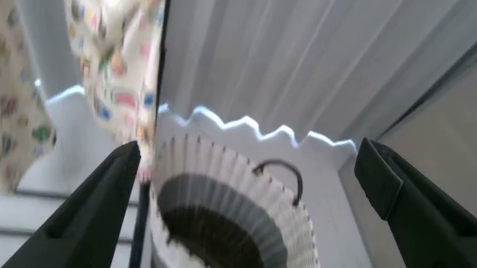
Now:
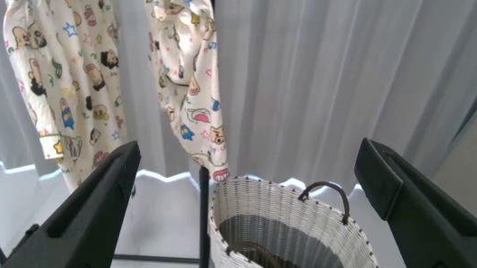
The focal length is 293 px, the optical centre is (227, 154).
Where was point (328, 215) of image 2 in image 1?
[279, 194]
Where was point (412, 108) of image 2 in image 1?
[384, 67]
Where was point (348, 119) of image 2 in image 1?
[318, 67]
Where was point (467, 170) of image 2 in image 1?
[415, 144]
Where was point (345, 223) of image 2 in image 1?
[295, 205]
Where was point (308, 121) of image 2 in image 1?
[276, 62]
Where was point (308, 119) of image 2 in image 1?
[276, 60]
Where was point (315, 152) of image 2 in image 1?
[276, 96]
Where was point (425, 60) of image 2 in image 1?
[416, 18]
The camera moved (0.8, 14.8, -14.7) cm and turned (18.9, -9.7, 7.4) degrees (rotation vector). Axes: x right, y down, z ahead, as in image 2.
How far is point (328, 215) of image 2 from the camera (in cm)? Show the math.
Match in image 1: (279, 194)
Lens distortion: small
Corrected for the turn = (279, 194) rotated by (-18.9, 9.7, -7.4) degrees = (354, 294)
Shift in y = 294 - 215 = 79 px
Pixels from centre = 294 - 154 = 140 px
Depth = (focal length · move down - pixels from centre · move ahead) / shift = (293 · 14.8 - 140 · (-14.7)) / 79 = (4336.4 - (-2058)) / 79 = 6394.4 / 79 = 80.9 cm
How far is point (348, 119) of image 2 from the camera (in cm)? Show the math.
Match in image 1: (318, 67)
Lens distortion: small
Corrected for the turn = (318, 67) rotated by (-18.9, 9.7, -7.4) degrees = (364, 149)
Shift in y = 149 - 119 = 30 px
Pixels from centre = 149 - 154 = -5 px
Depth = (focal length · move down - pixels from centre · move ahead) / shift = (293 · 14.8 - (-5) · (-14.7)) / 30 = (4336.4 - 73.5) / 30 = 4262.9 / 30 = 142.1 cm
